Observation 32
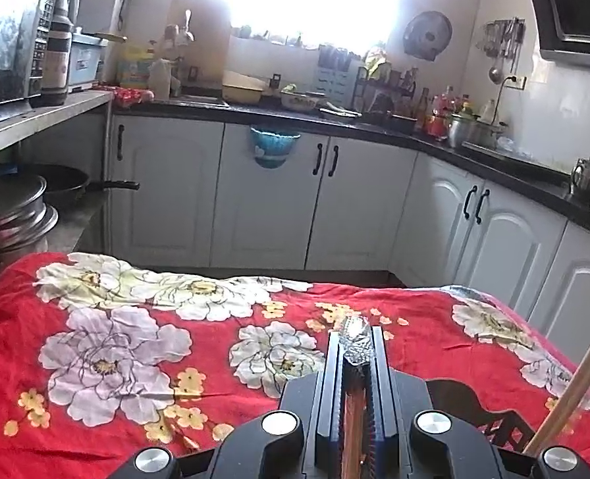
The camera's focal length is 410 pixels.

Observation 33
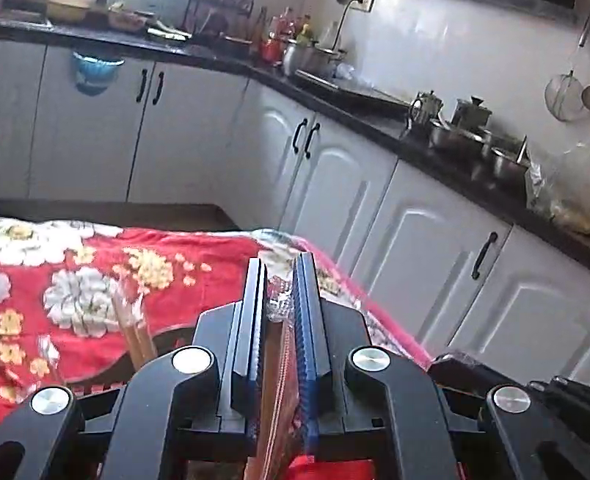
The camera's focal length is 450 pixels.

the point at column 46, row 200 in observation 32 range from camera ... 38.6 in
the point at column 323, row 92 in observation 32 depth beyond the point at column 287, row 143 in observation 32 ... 22.3 in
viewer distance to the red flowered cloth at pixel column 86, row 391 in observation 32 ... 12.9 in
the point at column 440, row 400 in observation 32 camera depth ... 7.8 in
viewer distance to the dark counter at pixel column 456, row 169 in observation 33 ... 42.0 in
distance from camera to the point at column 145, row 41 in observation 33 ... 59.8 in
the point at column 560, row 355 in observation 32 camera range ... 20.0 in
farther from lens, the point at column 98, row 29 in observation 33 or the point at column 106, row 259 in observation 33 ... the point at column 98, row 29 in observation 33
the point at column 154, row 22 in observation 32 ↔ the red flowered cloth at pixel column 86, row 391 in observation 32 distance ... 70.5 in
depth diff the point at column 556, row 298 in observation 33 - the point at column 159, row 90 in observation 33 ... -25.5 in
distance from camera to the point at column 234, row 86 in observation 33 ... 67.2 in
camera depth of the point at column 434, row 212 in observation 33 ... 44.6 in
